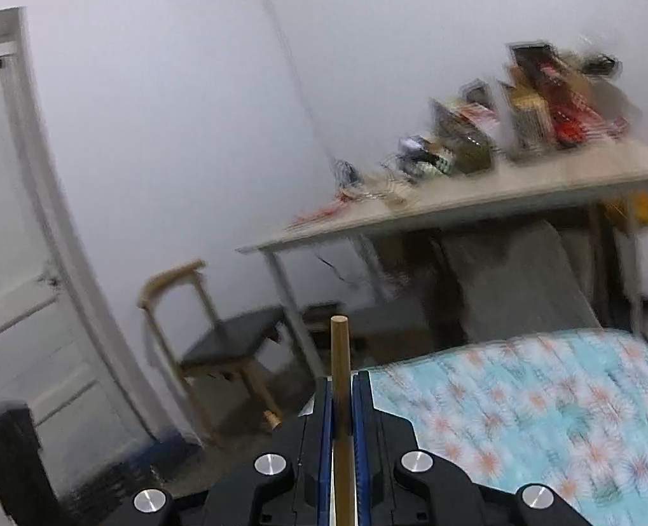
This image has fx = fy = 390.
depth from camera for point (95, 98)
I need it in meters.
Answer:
approximately 1.31 m
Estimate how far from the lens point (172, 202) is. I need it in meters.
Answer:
approximately 1.59 m
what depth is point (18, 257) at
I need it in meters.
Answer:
approximately 1.24 m
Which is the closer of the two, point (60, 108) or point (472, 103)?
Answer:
point (60, 108)
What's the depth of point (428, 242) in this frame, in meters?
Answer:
approximately 2.00 m
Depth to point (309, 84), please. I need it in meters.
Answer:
approximately 2.33 m
